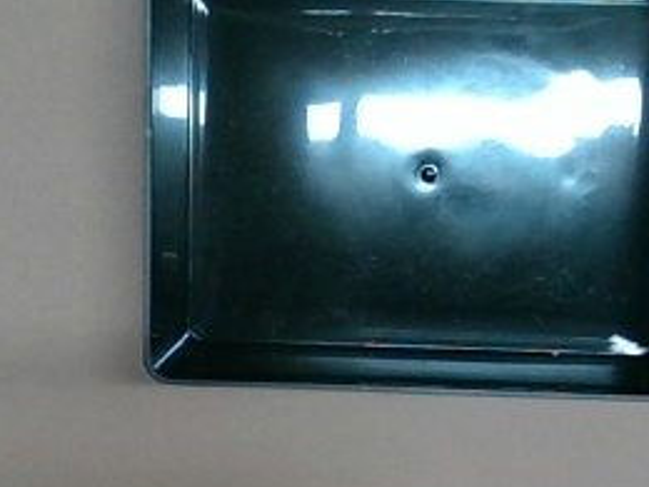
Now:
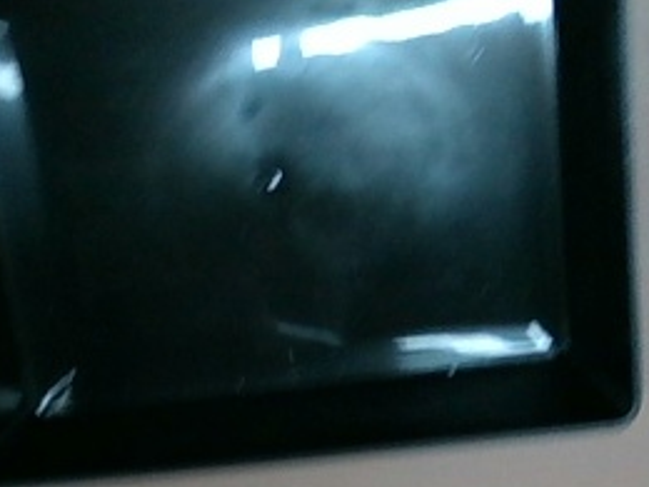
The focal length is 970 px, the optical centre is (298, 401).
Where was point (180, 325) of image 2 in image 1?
[329, 282]
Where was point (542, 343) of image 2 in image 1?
[634, 340]
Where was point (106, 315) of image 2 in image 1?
[266, 263]
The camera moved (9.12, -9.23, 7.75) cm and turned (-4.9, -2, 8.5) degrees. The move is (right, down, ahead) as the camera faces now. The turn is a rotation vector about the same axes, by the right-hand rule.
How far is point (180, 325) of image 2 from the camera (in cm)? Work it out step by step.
In image 1: (329, 282)
Lens distortion: small
Corrected for the turn = (329, 282) rotated by (4.9, 2, -8.5) degrees = (339, 191)
Shift in x = 339 - 180 = 159 px
Pixels from centre = 339 - 298 = 41 px
Depth = (focal length * move right - pixels from centre * move ahead) / shift = (970 * 9.12 - 41 * 7.75) / 159 = (8846.4 - 317.75) / 159 = 8528.65 / 159 = 53.6 cm
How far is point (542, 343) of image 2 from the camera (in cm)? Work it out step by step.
In image 1: (634, 340)
Lens distortion: small
Corrected for the turn = (634, 340) rotated by (4.9, 2, -8.5) degrees = (657, 202)
Shift in y = 202 - 343 = -141 px
Pixels from centre = 202 - 401 = -199 px
Depth = (focal length * move down - pixels from centre * move ahead) / shift = (970 * (-9.23) - (-199) * 7.75) / (-141) = (-8953.1 - (-1542.25)) / (-141) = -7410.85 / (-141) = 52.6 cm
